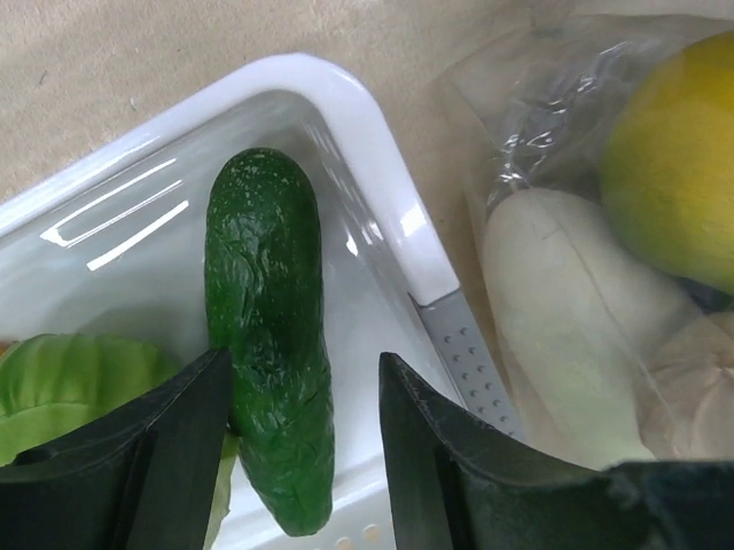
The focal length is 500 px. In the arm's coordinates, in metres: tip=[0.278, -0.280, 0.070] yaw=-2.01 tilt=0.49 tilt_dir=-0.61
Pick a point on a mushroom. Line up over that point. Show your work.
Mushroom: at (731, 390)
Spot straight below the gripper: (301, 326)
Offset right in the picture ≈ 0.090 m
Offset up in the picture ≈ 0.016 m (measured parallel to the ground, though from here the point appears below the landing spot)
Picture right, in the arm's axes = (cos(yaw), sin(yaw)) = (cos(-2.01), sin(-2.01)) = (-0.425, -0.905)
Picture up, in the arm's axes = (-sin(yaw), cos(yaw)) = (0.905, -0.425)
Move = offset right × picture right + offset up × picture up = 0.090 × (-0.425, -0.905) + 0.016 × (0.905, -0.425) = (-0.024, -0.088) m
Target = tip + move = (0.278, -0.280) + (-0.024, -0.088) = (0.254, -0.368) m
Distance to move = √((-0.024)² + (-0.088)²) = 0.091 m
Lined up before moving (within 0.02 m)? 0.091 ≥ 0.02, so no
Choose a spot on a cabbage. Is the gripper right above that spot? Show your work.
Cabbage: at (31, 395)
Spot straight below the gripper: (301, 326)
Offset right in the picture ≈ -0.077 m
Offset up in the picture ≈ -0.005 m
Picture right, in the arm's axes = (cos(yaw), sin(yaw)) = (cos(-2.01), sin(-2.01)) = (-0.425, -0.905)
Picture up, in the arm's axes = (-sin(yaw), cos(yaw)) = (0.905, -0.425)
Move = offset right × picture right + offset up × picture up = -0.077 × (-0.425, -0.905) + (-0.005) × (0.905, -0.425) = (0.028, 0.072) m
Target = tip + move = (0.278, -0.280) + (0.028, 0.072) = (0.306, -0.208) m
Distance to move = √(0.028² + 0.072²) = 0.077 m
Lined up (within 0.02 m)? 0.077 ≥ 0.02, so no
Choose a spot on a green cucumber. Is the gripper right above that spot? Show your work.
Green cucumber: at (270, 309)
Spot straight below the gripper: (301, 326)
Offset right in the picture ≈ -0.010 m
Offset up in the picture ≈ 0.007 m
Picture right, in the arm's axes = (cos(yaw), sin(yaw)) = (cos(-2.01), sin(-2.01)) = (-0.425, -0.905)
Picture up, in the arm's axes = (-sin(yaw), cos(yaw)) = (0.905, -0.425)
Move = offset right × picture right + offset up × picture up = -0.010 × (-0.425, -0.905) + 0.007 × (0.905, -0.425) = (0.011, 0.006) m
Target = tip + move = (0.278, -0.280) + (0.011, 0.006) = (0.289, -0.274) m
Distance to move = √(0.011² + 0.006²) = 0.013 m
Lined up (within 0.02 m)? 0.013 < 0.02, so yes
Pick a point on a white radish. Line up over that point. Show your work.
White radish: at (570, 309)
Spot straight below the gripper: (301, 326)
Offset right in the picture ≈ 0.076 m
Offset up in the picture ≈ 0.017 m
Picture right, in the arm's axes = (cos(yaw), sin(yaw)) = (cos(-2.01), sin(-2.01)) = (-0.425, -0.905)
Picture up, in the arm's axes = (-sin(yaw), cos(yaw)) = (0.905, -0.425)
Move = offset right × picture right + offset up × picture up = 0.076 × (-0.425, -0.905) + 0.017 × (0.905, -0.425) = (-0.017, -0.076) m
Target = tip + move = (0.278, -0.280) + (-0.017, -0.076) = (0.261, -0.356) m
Distance to move = √((-0.017)² + (-0.076)²) = 0.078 m
Lined up before moving (within 0.02 m)? 0.078 ≥ 0.02, so no
